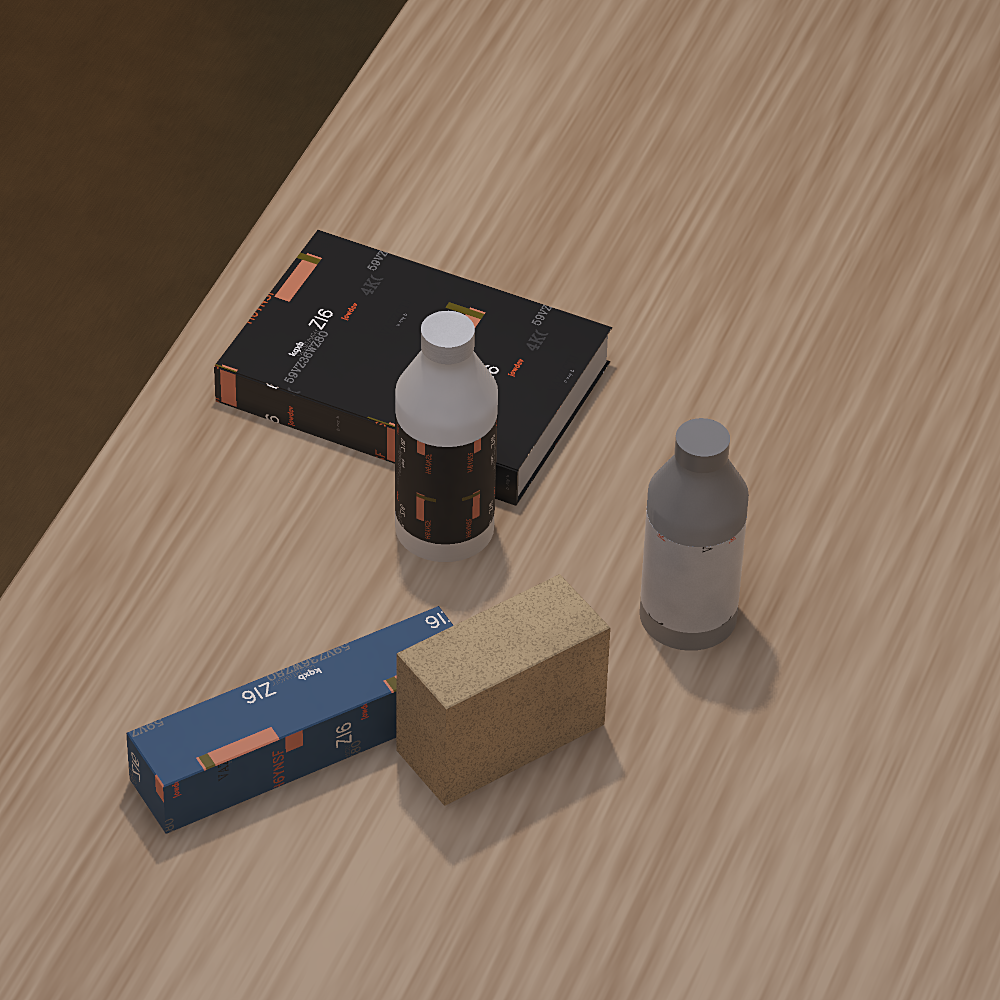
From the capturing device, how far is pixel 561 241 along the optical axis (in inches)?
97.23

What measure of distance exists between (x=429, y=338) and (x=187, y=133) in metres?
1.587

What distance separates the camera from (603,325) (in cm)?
237.3

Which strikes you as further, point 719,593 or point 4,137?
point 4,137

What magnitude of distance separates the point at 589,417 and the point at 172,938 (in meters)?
0.461

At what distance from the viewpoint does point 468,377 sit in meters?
2.188

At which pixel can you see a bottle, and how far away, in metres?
[694, 541], 2.163 metres

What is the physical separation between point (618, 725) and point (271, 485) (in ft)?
0.897

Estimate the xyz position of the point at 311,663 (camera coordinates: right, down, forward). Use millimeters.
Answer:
(-104, 90, 2159)

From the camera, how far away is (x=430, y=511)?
2.243 metres

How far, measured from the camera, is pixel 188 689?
7.211ft

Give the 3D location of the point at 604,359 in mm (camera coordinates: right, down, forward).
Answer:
(64, -86, 2386)

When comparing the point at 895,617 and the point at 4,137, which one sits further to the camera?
the point at 4,137

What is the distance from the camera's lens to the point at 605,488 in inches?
91.20

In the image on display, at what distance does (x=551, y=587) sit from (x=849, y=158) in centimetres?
51.0

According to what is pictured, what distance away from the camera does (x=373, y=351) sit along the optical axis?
7.717 feet

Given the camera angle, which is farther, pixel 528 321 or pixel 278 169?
pixel 278 169

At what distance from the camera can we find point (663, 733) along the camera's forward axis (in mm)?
2182
